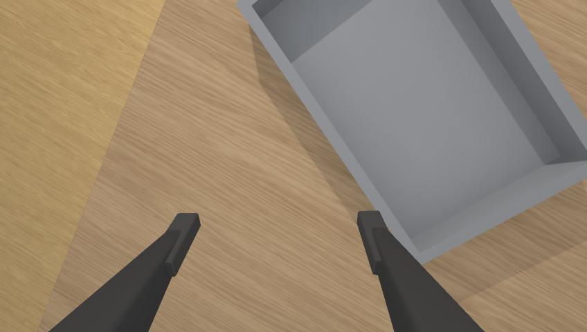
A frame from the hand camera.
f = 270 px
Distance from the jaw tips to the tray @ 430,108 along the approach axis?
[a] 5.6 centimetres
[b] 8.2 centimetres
b
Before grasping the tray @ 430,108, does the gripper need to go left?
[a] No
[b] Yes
a
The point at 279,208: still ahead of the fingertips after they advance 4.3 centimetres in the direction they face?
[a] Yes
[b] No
a
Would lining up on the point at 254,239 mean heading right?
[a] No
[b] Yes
a
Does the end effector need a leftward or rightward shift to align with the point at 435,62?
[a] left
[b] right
b
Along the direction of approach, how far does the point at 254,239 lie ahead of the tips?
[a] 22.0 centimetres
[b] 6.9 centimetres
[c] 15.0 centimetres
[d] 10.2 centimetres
b
